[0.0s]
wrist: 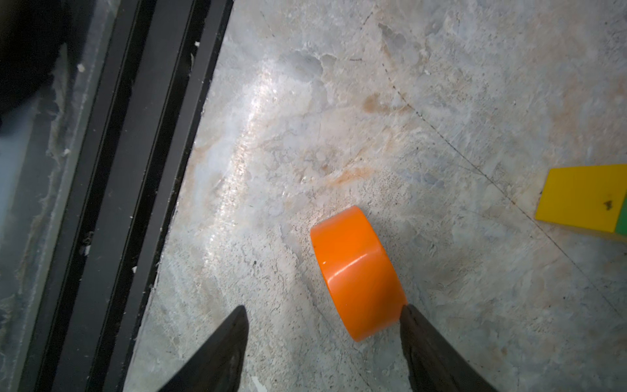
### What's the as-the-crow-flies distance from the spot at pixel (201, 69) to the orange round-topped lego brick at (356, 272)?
Around 5.5 inches, point to point.

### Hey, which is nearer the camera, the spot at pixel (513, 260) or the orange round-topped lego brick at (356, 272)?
The orange round-topped lego brick at (356, 272) is nearer.

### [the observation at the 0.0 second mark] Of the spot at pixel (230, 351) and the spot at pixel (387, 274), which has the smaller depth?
The spot at pixel (230, 351) is closer to the camera.

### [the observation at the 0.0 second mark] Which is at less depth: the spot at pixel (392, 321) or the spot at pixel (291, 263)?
That's the spot at pixel (392, 321).

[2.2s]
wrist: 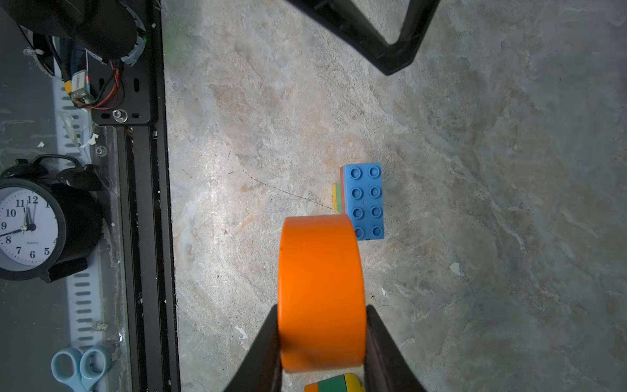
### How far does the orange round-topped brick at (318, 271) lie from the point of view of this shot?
Roughly 3.2 inches.

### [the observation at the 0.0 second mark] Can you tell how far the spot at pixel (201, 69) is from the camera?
Its depth is about 5.1 inches.

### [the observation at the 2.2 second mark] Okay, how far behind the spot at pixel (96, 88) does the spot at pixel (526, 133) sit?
Around 2.5 inches deeper.

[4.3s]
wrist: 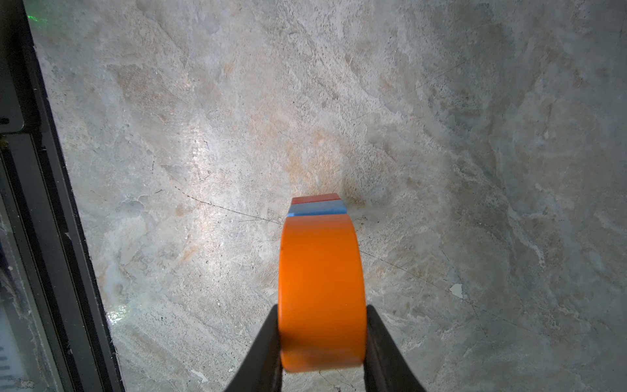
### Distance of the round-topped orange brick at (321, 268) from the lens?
Around 3.3 inches.

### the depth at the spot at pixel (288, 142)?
The camera is 8.7 inches from the spot at pixel (288, 142).

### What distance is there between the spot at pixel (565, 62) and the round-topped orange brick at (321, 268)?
Somewhere around 13.2 inches.

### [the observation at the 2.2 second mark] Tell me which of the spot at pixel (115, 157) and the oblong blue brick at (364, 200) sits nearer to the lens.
The oblong blue brick at (364, 200) is closest.

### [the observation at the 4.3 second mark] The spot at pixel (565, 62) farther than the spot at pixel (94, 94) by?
Around 1.2 inches, I think.

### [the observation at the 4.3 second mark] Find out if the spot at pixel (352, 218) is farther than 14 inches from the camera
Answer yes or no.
No.

